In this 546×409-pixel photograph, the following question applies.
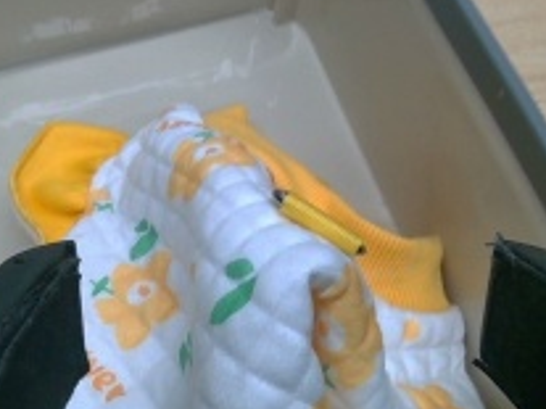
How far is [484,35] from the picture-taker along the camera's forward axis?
0.167 m

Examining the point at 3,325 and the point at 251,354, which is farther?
the point at 251,354

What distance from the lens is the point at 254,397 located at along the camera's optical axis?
10.5cm

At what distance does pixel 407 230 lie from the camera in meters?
0.223

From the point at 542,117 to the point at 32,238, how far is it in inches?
7.06

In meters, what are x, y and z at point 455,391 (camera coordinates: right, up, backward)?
(0.056, -0.058, -0.179)

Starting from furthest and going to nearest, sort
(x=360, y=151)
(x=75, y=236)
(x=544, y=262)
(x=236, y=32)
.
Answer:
(x=236, y=32), (x=360, y=151), (x=75, y=236), (x=544, y=262)

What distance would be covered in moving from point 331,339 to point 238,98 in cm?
16.0

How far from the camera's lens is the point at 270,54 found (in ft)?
0.874

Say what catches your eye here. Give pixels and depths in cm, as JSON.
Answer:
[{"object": "quilted white cloth", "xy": [233, 362], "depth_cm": 10.8}]

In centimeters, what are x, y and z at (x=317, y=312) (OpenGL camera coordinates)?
(0.9, -2.2, -11.5)

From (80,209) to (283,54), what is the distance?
0.394 ft

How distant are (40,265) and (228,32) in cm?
20.5

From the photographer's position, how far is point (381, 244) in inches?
6.84

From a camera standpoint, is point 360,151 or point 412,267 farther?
point 360,151

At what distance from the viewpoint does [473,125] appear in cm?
17.2

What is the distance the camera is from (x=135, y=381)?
0.480ft

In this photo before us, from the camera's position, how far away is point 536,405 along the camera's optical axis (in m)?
0.088
